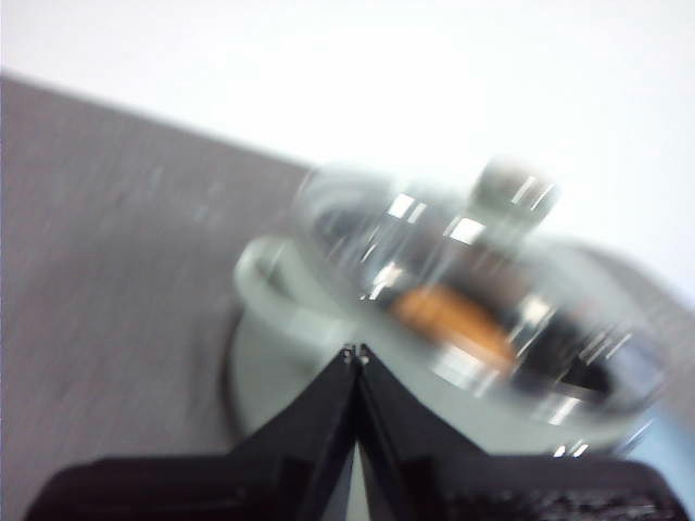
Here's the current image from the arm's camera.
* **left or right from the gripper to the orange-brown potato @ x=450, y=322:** right
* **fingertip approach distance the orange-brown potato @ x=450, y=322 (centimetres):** 19.3
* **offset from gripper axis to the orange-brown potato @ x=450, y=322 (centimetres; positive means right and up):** (6.6, -8.9)
